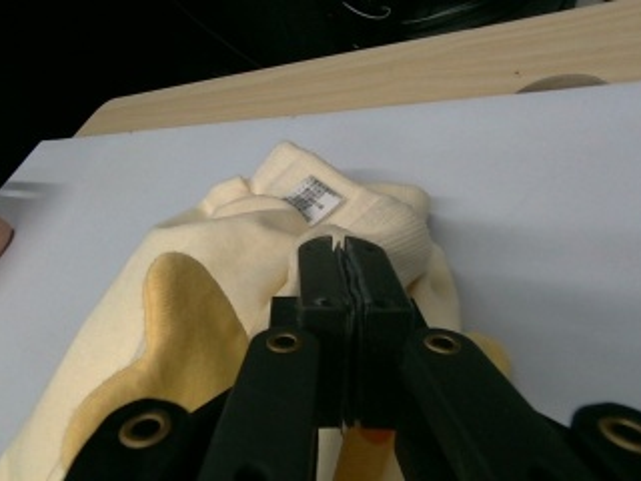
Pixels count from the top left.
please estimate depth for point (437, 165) 0.208 m.
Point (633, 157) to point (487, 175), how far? 0.050 m.
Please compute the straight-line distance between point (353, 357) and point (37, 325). 0.280 m.
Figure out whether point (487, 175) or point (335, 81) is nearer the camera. Point (487, 175).
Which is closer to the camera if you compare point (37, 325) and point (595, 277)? Point (595, 277).
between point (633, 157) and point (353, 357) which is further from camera Point (633, 157).
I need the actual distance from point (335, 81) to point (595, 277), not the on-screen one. 0.243 m.
